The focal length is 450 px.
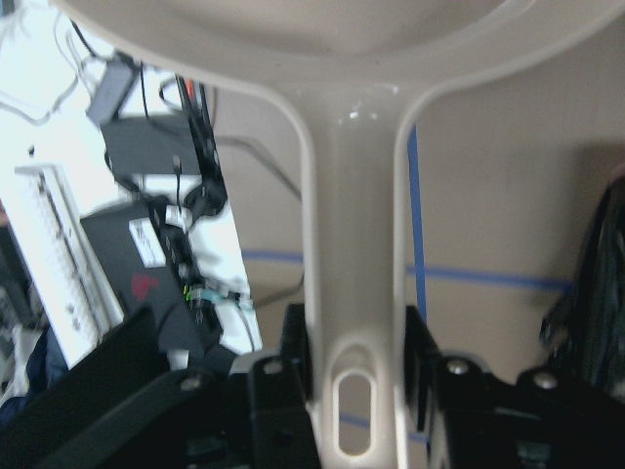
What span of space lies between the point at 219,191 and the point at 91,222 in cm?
26.7

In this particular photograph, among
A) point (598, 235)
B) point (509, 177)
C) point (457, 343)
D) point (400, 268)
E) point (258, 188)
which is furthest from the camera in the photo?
point (258, 188)

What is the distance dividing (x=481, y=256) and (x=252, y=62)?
34.5cm

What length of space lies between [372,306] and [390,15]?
0.319 ft

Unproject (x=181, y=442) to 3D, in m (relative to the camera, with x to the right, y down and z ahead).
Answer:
(-0.028, 0.044, 0.094)

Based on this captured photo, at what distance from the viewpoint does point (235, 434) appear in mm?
100

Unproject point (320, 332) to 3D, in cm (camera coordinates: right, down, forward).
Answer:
(0.1, 3.0, 13.7)

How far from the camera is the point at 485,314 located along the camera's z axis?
45.7 centimetres

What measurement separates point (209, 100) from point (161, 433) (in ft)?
1.584

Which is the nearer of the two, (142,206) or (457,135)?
(457,135)

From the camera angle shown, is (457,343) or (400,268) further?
(457,343)

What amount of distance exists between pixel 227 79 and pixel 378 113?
1.80 inches

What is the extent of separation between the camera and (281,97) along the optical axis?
0.132m

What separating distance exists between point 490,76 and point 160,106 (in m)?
0.526

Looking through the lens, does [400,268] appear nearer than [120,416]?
No

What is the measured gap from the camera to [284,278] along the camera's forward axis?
0.566 metres

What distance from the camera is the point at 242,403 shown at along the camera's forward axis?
103mm

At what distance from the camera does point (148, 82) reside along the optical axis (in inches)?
22.81

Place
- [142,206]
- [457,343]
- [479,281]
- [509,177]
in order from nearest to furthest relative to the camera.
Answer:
[509,177] → [479,281] → [457,343] → [142,206]

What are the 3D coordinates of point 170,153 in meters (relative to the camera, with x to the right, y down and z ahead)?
(-0.195, -0.106, 0.603)

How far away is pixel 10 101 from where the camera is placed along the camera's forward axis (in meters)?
0.728

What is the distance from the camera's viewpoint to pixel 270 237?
551mm

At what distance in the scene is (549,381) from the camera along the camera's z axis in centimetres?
10.0
